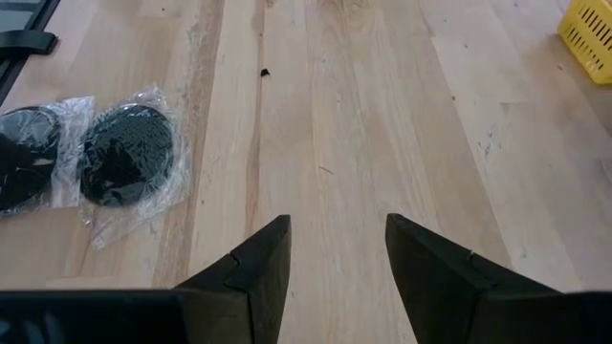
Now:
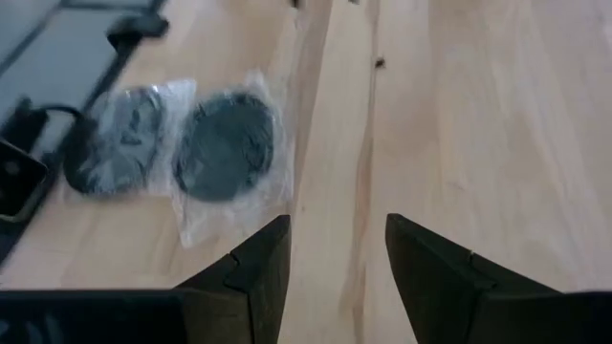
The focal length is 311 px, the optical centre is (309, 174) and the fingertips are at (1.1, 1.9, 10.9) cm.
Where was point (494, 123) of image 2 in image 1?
[356, 119]
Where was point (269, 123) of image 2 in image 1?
[168, 132]
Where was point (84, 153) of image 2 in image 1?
out of view
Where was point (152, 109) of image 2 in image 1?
[48, 126]
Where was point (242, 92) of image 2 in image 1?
[140, 104]
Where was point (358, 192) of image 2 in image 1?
[248, 185]
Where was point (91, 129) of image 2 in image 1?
out of view
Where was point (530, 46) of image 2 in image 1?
[382, 53]
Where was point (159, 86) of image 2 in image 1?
[54, 103]
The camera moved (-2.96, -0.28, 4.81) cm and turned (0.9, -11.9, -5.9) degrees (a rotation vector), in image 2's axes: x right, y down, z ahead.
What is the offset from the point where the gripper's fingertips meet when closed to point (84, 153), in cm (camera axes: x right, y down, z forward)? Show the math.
Same point in image 1: out of view, so can't triangulate
Depth by eye ≈ 22.9 cm
Right of the camera ≈ -16.8 cm
Down from the camera ≈ -1.6 cm
Offset = (right, down, depth) - fingertips = (-16.8, -1.6, 22.9) - (1.1, 1.9, 10.9) = (-17.9, -3.5, 12.0) cm
Is that point where the fingertips would close? no
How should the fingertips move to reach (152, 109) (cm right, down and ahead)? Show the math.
Same point in image 1: (48, 126)
Lens distortion: small
Without the rotation = (48, 126) rotated by (-0.9, 11.9, 5.9) degrees = (148, 117)
Disparity in y = 117 - 109 = 8 px, too small to triangulate
Depth by eye ≈ 23.8 cm
Right of the camera = (x - centre x) * depth / focal length = (152 - 309) * 23.8 / 311 = -12.0 cm
Down from the camera = (y - centre y) * depth / focal length = (109 - 174) * 23.8 / 311 = -5.0 cm
Offset = (right, down, depth) - fingertips = (-12.0, -5.0, 23.8) - (1.1, 1.9, 10.9) = (-13.1, -6.9, 12.9) cm
Is that point where the fingertips would close? no
